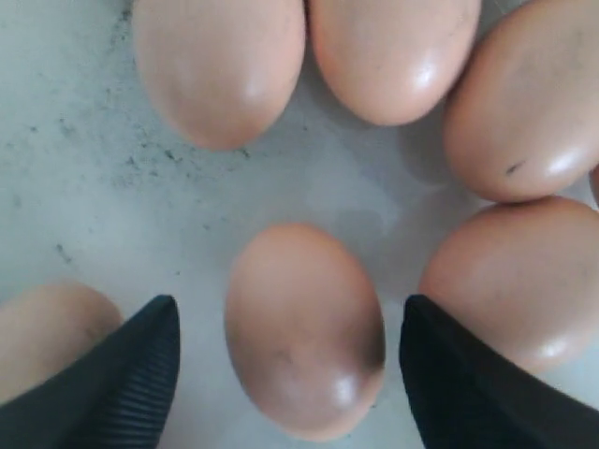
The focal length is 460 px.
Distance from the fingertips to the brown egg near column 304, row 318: 0.4 inches.
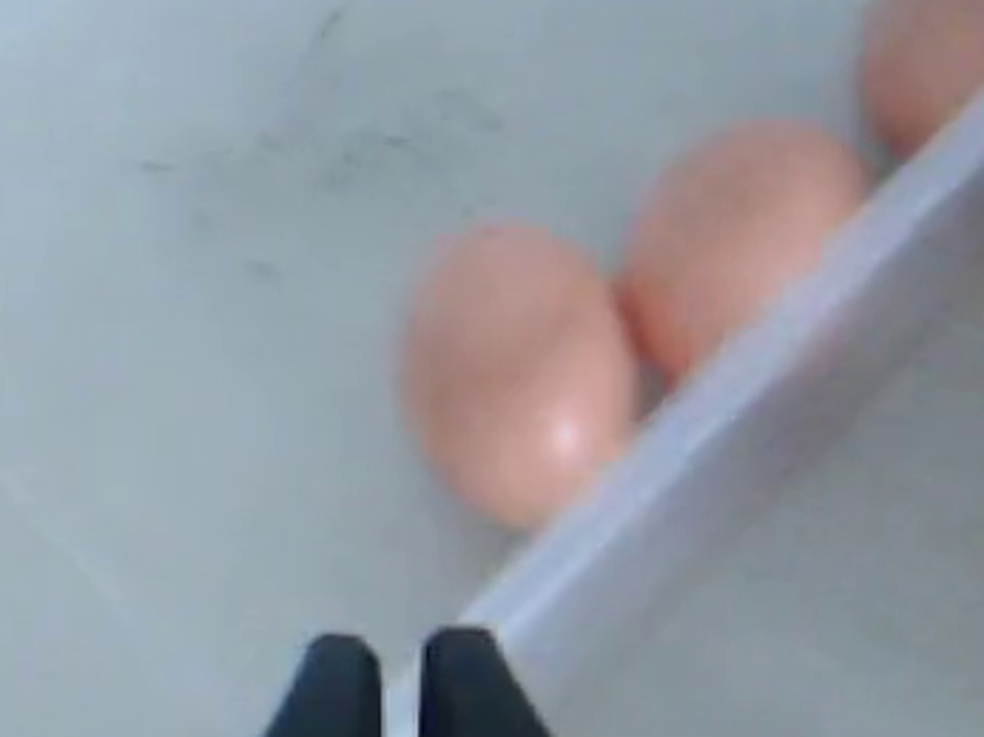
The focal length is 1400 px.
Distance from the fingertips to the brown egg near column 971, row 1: 8.1 inches.
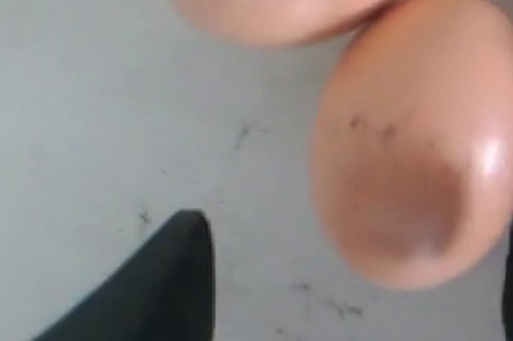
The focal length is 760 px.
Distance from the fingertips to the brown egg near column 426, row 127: 1.1 inches.
